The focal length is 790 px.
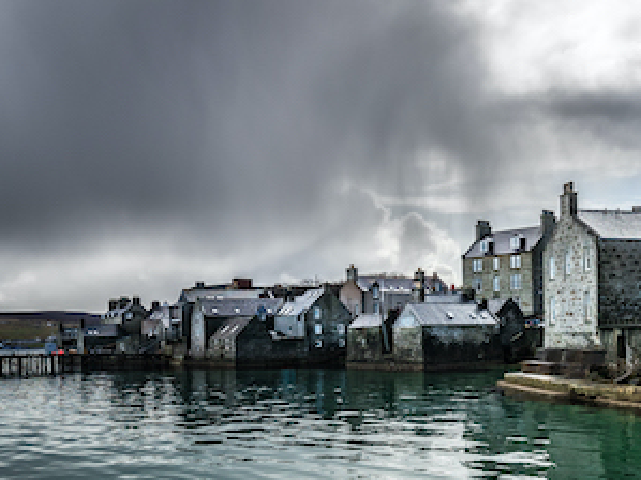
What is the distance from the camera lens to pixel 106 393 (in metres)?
50.5

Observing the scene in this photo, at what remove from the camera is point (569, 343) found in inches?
1763

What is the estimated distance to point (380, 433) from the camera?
24.8 metres

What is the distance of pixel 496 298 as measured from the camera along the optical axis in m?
77.8

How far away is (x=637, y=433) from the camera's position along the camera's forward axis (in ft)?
69.9

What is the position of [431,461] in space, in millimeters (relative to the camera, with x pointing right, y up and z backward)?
(2694, -5389, -18618)

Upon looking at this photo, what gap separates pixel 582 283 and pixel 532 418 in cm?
1939

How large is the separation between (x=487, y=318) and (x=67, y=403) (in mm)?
31504

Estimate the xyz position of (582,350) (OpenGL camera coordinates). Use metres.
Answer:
(13.22, -5.53, -38.11)

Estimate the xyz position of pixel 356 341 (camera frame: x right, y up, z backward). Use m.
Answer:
(3.38, -9.06, -70.00)

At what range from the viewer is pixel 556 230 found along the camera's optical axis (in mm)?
47162

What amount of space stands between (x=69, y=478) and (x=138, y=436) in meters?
8.11

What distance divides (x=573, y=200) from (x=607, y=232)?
3.54 meters

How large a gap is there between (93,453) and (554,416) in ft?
48.8

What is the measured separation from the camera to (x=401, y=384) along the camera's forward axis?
48.4 meters

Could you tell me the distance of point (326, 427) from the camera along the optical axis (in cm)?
2722

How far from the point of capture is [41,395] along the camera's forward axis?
51298mm
